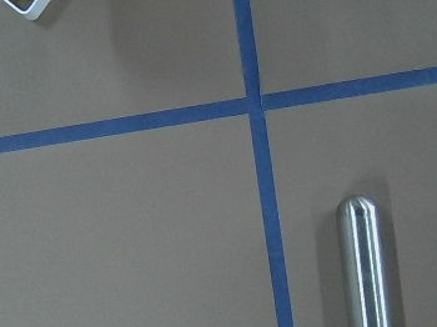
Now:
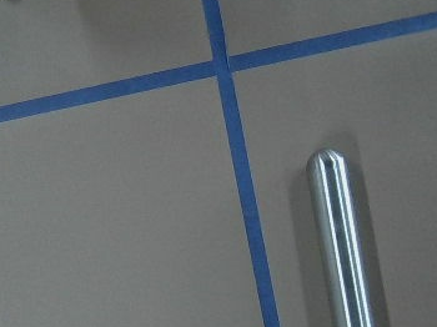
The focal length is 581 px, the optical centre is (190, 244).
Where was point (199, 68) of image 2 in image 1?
[231, 104]
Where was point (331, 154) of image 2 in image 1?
[362, 202]
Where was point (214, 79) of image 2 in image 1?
[245, 117]
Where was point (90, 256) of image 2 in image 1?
[111, 289]
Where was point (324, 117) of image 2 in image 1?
[356, 162]
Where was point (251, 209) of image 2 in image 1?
[277, 250]
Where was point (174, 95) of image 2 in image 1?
[204, 131]
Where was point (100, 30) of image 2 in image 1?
[132, 61]
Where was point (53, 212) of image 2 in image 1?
[75, 243]
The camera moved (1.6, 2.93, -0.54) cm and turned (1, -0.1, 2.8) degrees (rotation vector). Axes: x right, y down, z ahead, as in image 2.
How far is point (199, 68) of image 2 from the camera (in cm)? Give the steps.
Same point in image 1: (231, 104)
Lens distortion: small
With the camera's turn undone = (231, 104) rotated by (-1, 0.1, -2.8) degrees = (225, 113)
Disparity in y = 113 − 68 = 45 px
Pixels from centre = 113 − 244 = -131 px
Depth = (focal length × move down − pixels from centre × move ahead) / disparity = (581 × 2.93 − (-131) × (-0.54)) / 45 = (1702.33 − 70.74) / 45 = 1631.59 / 45 = 36.3 cm
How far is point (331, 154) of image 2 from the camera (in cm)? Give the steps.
Same point in image 1: (362, 202)
Lens distortion: small
With the camera's turn undone = (362, 202) rotated by (-1, 0.1, -2.8) degrees = (361, 204)
Disparity in y = 204 − 154 = 50 px
Pixels from centre = 204 − 244 = -40 px
Depth = (focal length × move down − pixels from centre × move ahead) / disparity = (581 × 2.93 − (-40) × (-0.54)) / 50 = (1702.33 − 21.6) / 50 = 1680.73 / 50 = 33.6 cm
